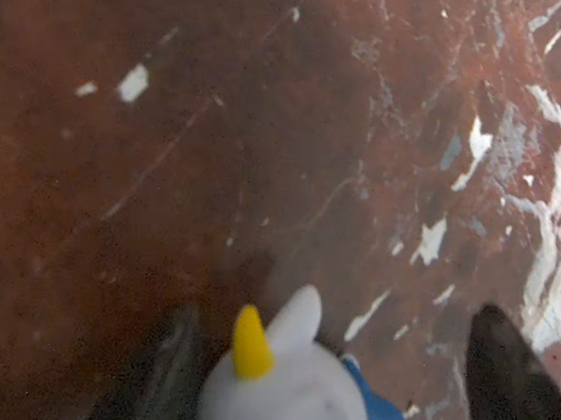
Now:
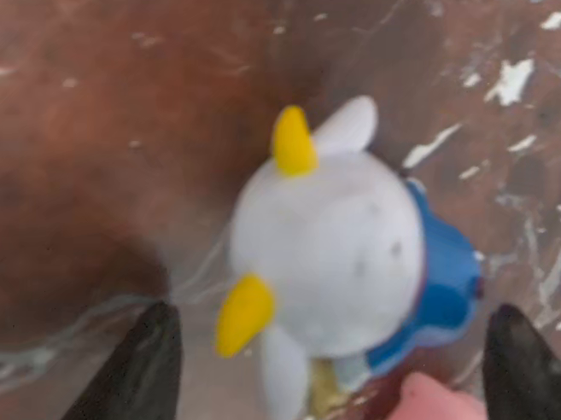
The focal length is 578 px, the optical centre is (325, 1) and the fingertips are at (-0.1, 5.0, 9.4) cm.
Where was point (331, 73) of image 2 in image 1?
[277, 269]
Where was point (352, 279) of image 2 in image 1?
out of view
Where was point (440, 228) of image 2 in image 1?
[379, 404]
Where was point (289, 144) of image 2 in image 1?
[246, 347]
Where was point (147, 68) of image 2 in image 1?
[110, 303]
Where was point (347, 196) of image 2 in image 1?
[303, 395]
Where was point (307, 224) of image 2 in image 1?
out of view
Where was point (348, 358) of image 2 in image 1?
out of view
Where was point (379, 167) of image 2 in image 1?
[327, 358]
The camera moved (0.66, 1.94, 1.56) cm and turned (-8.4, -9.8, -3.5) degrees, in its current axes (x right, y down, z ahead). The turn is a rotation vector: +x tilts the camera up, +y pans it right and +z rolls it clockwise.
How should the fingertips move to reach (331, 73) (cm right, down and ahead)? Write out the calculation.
Same point in image 1: (277, 269)
Lens distortion: small, but non-square pixels can throw off triangulation
Depth ≈ 9.9 cm
Right of the camera = (x - centre x) × depth / focal length = (331 - 325) × 9.9 / 578 = 0.1 cm
Down from the camera = (y - centre y) × depth / focal length = (73 - 1) × 9.9 / 578 = 1.2 cm
Offset = (right, down, depth) - fingertips = (0.1, 1.2, 9.9) - (-0.1, 5.0, 9.4) = (0.2, -3.8, 0.5) cm
Between the fingers? no
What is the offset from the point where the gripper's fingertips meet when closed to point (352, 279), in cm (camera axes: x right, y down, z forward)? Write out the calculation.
Same point in image 1: out of view, so can't triangulate
Depth ≈ 8.0 cm
Right of the camera ≈ 0.4 cm
Down from the camera ≈ 3.6 cm
Offset = (right, down, depth) - fingertips = (0.4, 3.6, 8.0) - (-0.1, 5.0, 9.4) = (0.5, -1.4, -1.4) cm
Between the fingers? no
